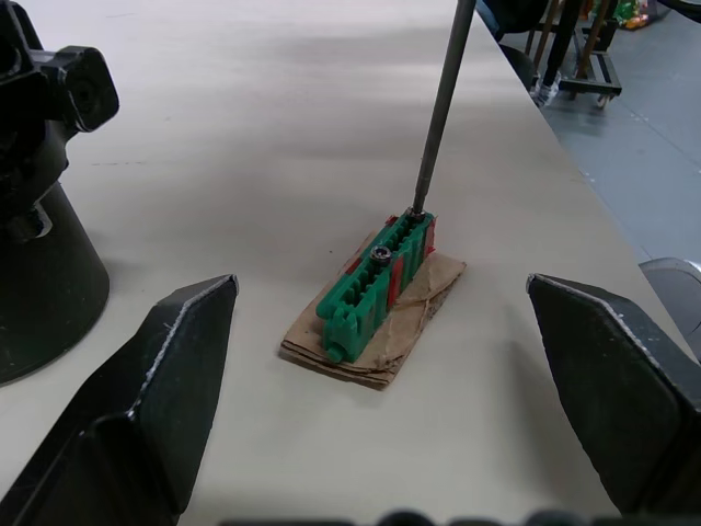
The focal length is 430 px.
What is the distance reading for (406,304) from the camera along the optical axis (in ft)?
0.357

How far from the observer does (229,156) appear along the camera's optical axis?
0.532 ft

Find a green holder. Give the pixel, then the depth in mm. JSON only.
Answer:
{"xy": [376, 287], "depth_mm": 98}

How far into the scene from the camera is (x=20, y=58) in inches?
2.64

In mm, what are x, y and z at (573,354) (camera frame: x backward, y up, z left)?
(-82, -19, -43)

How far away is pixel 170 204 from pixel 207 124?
0.055m

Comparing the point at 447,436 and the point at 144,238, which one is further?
the point at 144,238

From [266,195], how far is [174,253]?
3.7 centimetres

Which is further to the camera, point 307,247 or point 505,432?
point 307,247

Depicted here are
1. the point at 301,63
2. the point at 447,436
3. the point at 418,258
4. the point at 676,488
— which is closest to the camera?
the point at 676,488

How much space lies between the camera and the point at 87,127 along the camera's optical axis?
0.076 meters

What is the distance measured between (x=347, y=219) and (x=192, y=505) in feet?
0.282

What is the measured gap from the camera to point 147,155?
161 mm

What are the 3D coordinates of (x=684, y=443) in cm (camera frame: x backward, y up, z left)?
(-5.8, -2.5, -4.5)

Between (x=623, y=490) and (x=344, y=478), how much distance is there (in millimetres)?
46

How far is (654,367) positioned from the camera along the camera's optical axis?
6.2cm

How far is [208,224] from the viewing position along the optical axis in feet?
0.436

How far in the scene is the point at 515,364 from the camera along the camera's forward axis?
9.8cm
